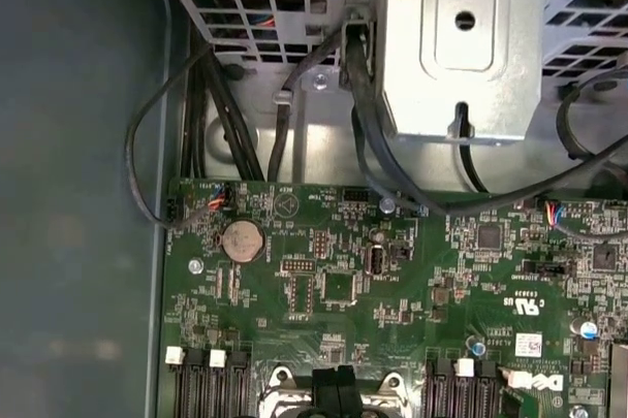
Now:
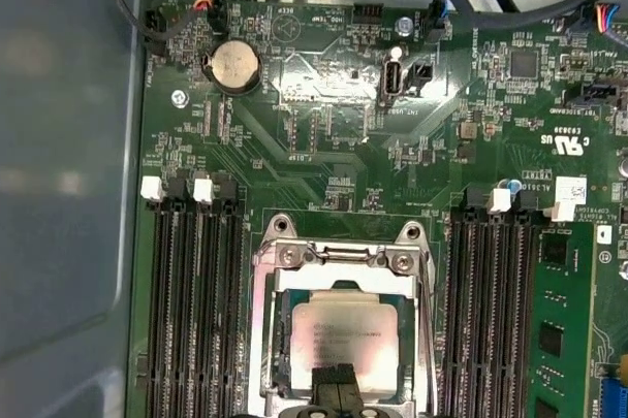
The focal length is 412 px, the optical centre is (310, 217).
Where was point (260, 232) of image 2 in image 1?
[265, 381]
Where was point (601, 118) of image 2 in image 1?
[554, 283]
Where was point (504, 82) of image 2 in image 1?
[472, 252]
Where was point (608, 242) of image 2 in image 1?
[560, 389]
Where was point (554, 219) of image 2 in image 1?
[510, 384]
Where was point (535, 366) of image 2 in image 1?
out of view
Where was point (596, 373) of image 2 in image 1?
out of view
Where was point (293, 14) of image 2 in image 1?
[292, 193]
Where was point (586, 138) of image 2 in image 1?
[541, 300]
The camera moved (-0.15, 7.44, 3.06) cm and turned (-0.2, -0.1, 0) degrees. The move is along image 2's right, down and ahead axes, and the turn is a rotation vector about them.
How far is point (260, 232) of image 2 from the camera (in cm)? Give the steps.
In image 1: (265, 381)
Lens distortion: small
With the camera's turn undone = (265, 381) rotated by (0.2, 0.1, 0) degrees = (266, 379)
Disparity in y = 379 - 232 = 147 px
Pixels from centre = 379 - 217 = 162 px
Depth = (focal length * move down - pixels from centre * move ahead) / disparity = (412 * 7.44 - 162 * 3.06) / 147 = (3065.28 - 495.72) / 147 = 2569.56 / 147 = 17.5 cm
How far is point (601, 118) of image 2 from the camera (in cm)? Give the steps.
In image 1: (554, 283)
Lens distortion: small
With the camera's turn undone = (554, 283) rotated by (0.2, 0.1, 0) degrees = (555, 282)
Disparity in y = 282 - 118 = 164 px
Pixels from centre = 282 - 217 = 65 px
Depth = (focal length * move down - pixels from centre * move ahead) / disparity = (412 * 7.44 - 65 * 3.06) / 164 = (3065.28 - 198.9) / 164 = 2866.38 / 164 = 17.5 cm
